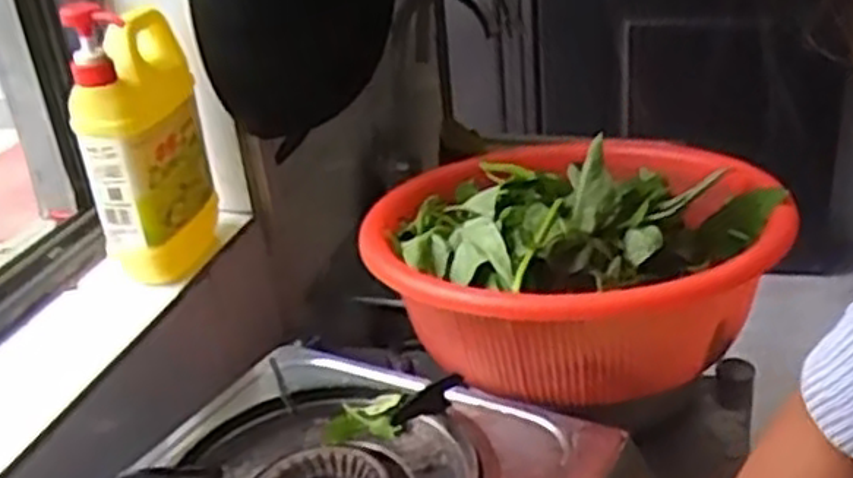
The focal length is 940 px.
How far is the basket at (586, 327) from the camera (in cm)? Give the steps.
Edge pixels: (357, 233), (799, 230)
Actual size ~ 39.6 cm
Apparent size = sqrt((799 - 357)**2 + (233 - 230)**2) = 442 px
Distance from the camera = focal length * actual size / apparent size = 940 * 39.6 / 442 = 84.2 cm
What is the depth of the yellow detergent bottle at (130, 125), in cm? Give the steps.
Edge pixels: (99, 3), (156, 284)
Actual size ~ 25.8 cm
Apparent size = sqrt((156 - 99)**2 + (284 - 3)**2) = 287 px
Distance from the camera = focal length * actual size / apparent size = 940 * 25.8 / 287 = 84.5 cm
